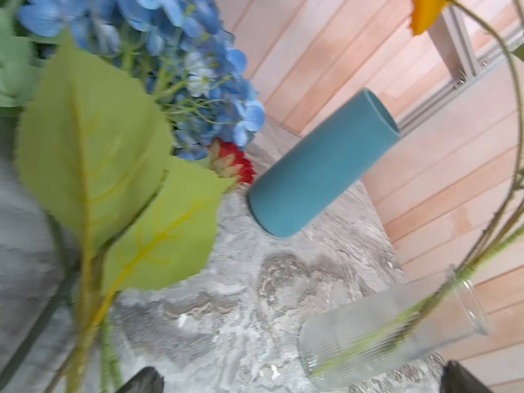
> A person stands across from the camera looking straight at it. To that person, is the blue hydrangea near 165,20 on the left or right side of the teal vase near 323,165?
right
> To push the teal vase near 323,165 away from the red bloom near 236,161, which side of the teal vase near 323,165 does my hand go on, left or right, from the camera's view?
left
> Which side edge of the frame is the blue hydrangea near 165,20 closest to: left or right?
left
